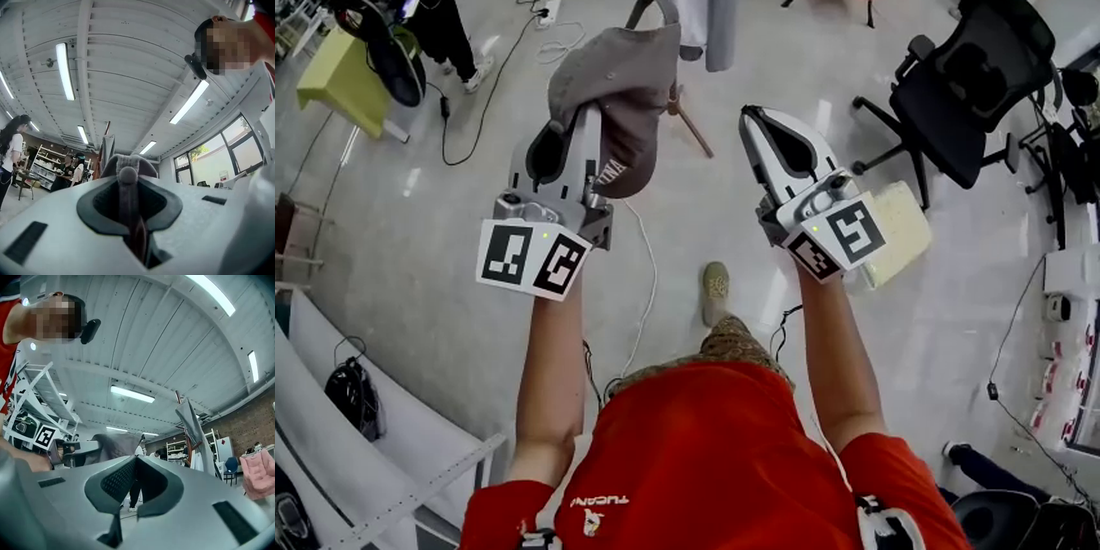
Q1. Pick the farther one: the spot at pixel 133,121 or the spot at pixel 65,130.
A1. the spot at pixel 65,130

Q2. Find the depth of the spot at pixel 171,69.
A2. 1.24 meters

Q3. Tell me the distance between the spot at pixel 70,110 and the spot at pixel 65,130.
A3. 1.54 meters

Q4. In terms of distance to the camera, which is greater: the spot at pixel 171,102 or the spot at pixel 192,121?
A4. the spot at pixel 192,121

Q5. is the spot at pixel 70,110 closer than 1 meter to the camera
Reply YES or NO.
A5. NO

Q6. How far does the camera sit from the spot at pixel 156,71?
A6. 1.29 meters

